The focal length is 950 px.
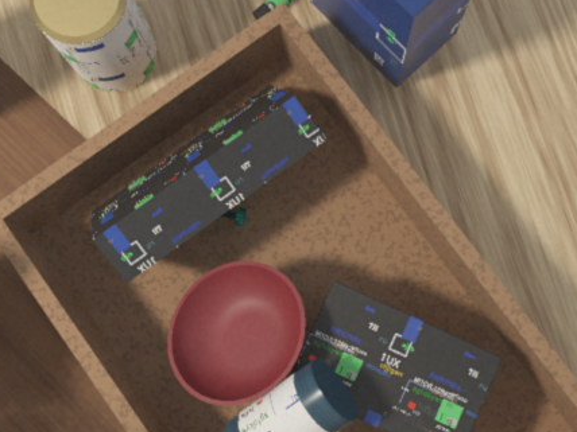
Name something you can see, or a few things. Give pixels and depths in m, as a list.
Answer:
- can (93, 20): 0.632 m
- bowl (236, 333): 0.664 m

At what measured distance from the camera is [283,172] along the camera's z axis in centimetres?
73.2

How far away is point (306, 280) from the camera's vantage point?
0.718m

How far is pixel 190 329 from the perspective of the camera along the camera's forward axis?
664 millimetres

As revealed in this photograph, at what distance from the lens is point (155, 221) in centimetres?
63.8

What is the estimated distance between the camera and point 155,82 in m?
0.751

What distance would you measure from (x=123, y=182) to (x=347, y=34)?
0.683 ft

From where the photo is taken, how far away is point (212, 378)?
65.0 cm

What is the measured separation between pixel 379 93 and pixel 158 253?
22.3 cm

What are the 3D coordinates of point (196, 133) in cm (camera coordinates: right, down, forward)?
(-7.2, -6.4, 73.9)

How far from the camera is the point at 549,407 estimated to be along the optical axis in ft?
2.286

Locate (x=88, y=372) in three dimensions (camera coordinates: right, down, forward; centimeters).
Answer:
(-13.4, 10.5, 64.3)

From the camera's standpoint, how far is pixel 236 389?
640mm
